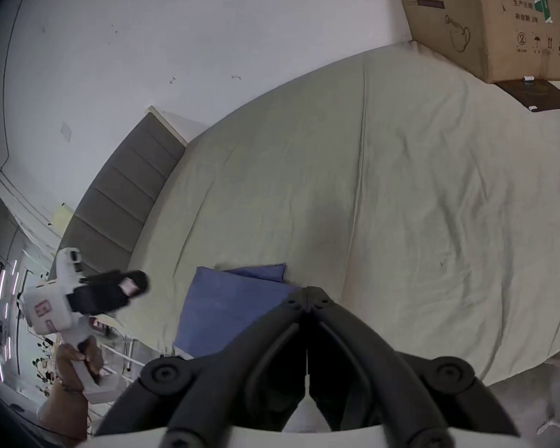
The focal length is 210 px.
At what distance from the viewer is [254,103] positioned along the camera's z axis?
946 millimetres

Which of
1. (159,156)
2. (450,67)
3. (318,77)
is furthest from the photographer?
(159,156)

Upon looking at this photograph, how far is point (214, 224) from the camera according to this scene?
53.4 centimetres

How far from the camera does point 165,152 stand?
1112 mm

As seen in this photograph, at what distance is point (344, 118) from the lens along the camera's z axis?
1.537 ft

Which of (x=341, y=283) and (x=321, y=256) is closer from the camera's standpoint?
(x=341, y=283)

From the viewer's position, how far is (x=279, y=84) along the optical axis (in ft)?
3.017

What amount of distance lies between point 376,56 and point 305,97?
38.4cm

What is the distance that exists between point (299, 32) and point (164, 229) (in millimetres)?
1040

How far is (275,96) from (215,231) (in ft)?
2.305

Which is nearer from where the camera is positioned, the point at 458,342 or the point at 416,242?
the point at 458,342

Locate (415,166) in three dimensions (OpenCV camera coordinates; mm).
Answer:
(234, -98, 295)

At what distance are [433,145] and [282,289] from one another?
0.375 m

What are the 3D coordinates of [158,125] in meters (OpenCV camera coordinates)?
(-0.801, -0.603, 1.083)

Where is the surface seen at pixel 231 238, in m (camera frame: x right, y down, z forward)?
(-0.110, 0.034, 0.463)

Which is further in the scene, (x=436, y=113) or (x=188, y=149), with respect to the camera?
(x=188, y=149)

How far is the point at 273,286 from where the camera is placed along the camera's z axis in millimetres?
322

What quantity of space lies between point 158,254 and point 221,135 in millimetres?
614

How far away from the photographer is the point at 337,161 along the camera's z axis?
404 mm

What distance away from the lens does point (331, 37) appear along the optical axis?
66.7 centimetres

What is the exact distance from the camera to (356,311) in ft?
0.811

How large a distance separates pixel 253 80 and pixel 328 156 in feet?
2.685

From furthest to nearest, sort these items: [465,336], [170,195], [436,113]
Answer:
[170,195] > [436,113] > [465,336]
